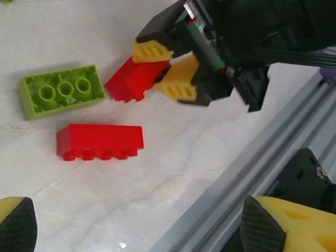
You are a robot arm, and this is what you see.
if the hand moves 10 inches straight ahead, does it still fall short of the loose legos near (63, 90)
A. No B. Yes
Answer: A.
Should the TCP slide left or right to align with the loose legos near (63, 90)?
A. left B. right
Answer: A.
